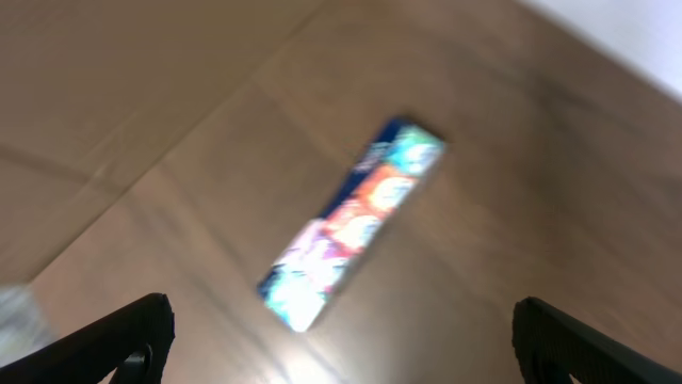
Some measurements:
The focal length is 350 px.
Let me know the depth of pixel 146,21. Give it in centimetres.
Its depth is about 36.5 cm.
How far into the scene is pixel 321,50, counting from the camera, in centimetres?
Approximately 52.1 cm.
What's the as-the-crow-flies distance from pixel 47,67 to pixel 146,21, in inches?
The distance is about 4.1 in.
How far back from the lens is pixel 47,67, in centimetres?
It's 33.1 cm away.
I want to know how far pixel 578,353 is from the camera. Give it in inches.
About 2.7 in.
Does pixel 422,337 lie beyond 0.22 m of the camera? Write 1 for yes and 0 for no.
1
